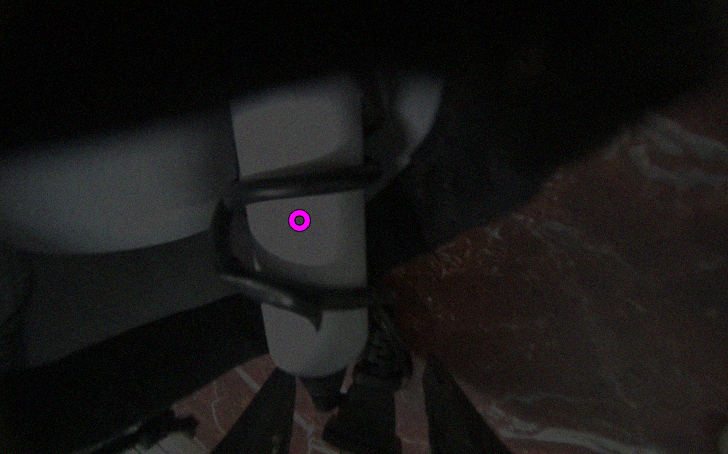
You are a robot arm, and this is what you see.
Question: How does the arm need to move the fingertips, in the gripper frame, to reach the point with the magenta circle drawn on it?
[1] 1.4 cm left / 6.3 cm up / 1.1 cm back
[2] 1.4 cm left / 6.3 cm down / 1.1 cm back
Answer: [1] 1.4 cm left / 6.3 cm up / 1.1 cm back

